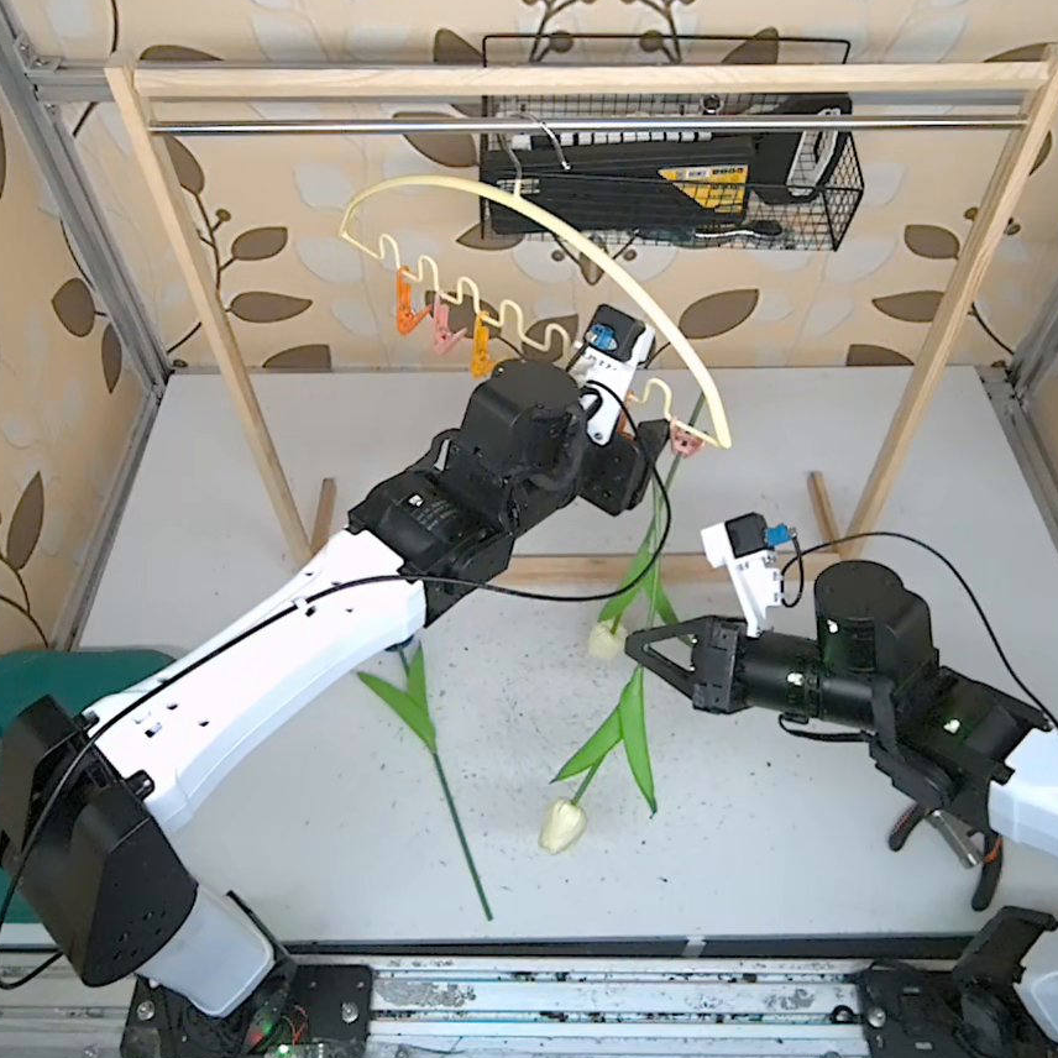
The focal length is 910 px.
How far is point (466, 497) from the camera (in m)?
0.575
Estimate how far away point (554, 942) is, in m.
0.808
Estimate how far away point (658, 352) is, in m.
1.249
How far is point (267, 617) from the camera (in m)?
0.486
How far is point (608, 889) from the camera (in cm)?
82.5
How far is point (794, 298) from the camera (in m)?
1.169
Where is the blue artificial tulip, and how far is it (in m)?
(410, 697), 0.925 m
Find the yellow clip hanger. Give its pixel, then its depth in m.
(415, 282), 0.796 m
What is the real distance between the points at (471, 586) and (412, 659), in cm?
43.1
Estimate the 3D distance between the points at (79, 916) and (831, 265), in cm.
102.5
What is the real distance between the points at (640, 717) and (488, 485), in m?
0.275
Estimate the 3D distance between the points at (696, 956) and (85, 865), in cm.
58.0
